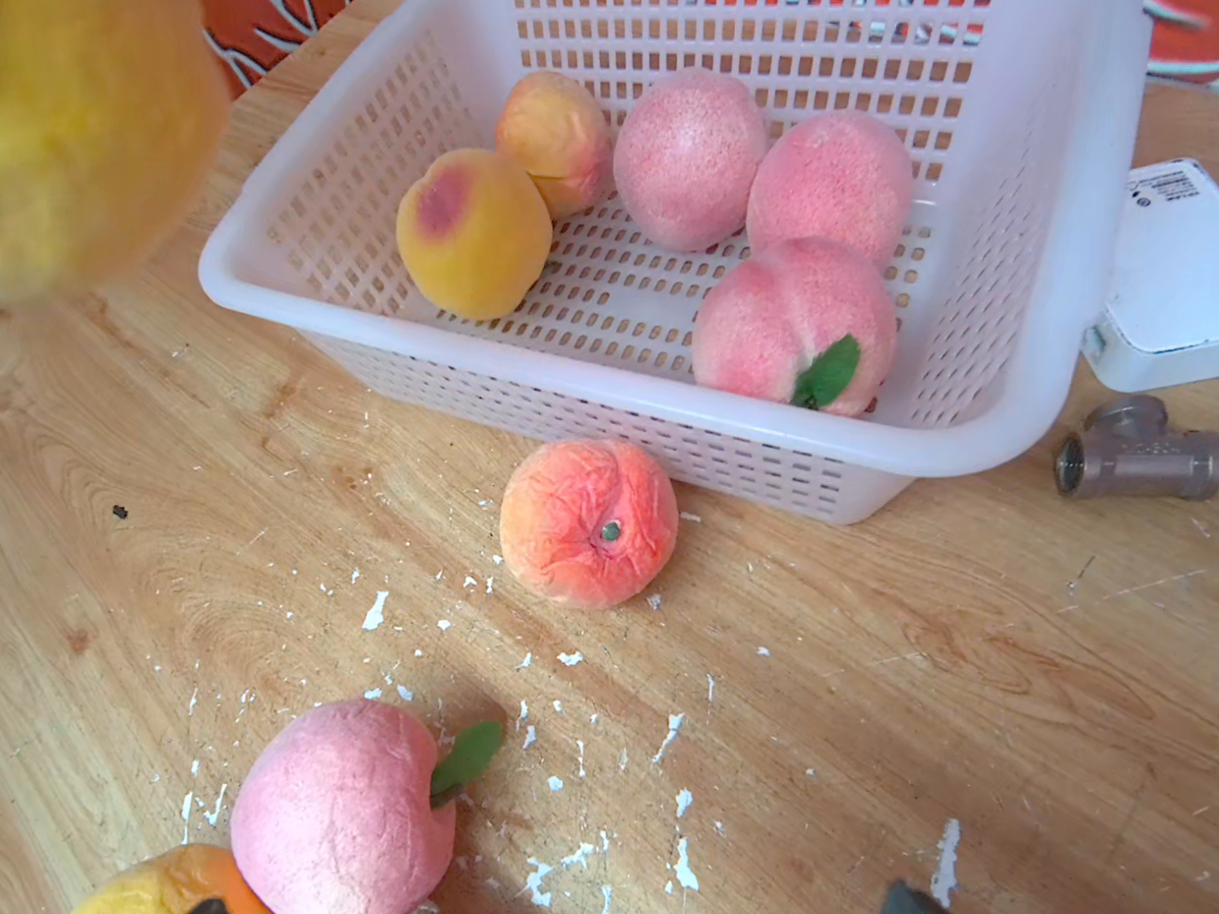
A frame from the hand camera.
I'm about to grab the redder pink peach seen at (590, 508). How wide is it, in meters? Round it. 0.07
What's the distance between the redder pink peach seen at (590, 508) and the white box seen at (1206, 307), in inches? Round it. 11
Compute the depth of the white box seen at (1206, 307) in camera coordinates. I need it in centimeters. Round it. 28
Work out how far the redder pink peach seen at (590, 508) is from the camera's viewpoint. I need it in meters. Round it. 0.25
